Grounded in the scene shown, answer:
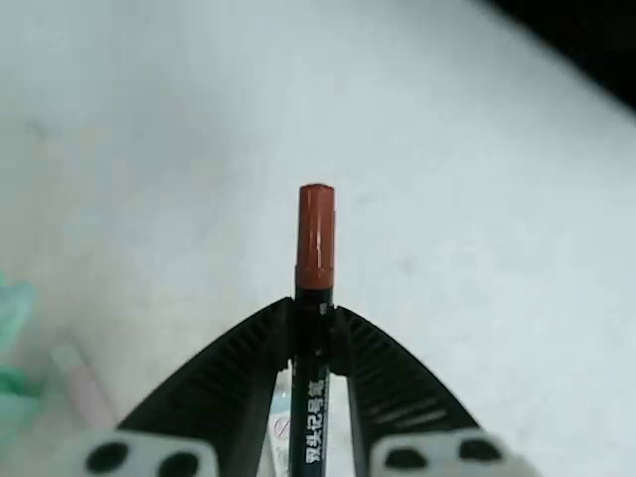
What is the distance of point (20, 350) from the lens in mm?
245

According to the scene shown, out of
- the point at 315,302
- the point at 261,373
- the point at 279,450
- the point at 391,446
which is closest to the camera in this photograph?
the point at 391,446

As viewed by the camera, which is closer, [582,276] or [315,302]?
[315,302]

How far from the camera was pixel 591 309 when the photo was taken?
0.30 meters

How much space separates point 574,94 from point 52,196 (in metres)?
0.33

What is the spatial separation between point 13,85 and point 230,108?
0.12 m

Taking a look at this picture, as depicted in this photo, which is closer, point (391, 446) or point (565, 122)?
point (391, 446)

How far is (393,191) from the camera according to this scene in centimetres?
28.1

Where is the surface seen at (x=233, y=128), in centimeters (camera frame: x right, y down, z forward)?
(-5.6, -6.6, 26.8)

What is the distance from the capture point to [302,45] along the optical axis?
0.901 feet

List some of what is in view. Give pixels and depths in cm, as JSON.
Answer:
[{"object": "brown cap", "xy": [315, 239], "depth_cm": 12.8}]

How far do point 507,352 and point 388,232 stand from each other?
109 mm

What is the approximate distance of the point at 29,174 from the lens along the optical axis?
25.1 cm

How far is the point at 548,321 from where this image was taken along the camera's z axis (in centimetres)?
29.3

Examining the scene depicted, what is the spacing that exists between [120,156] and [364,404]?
224mm

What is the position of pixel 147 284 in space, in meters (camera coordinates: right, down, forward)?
(-0.103, 0.026, 0.257)

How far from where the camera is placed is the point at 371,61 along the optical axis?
0.28 meters

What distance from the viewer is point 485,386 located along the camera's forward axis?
28.4 cm
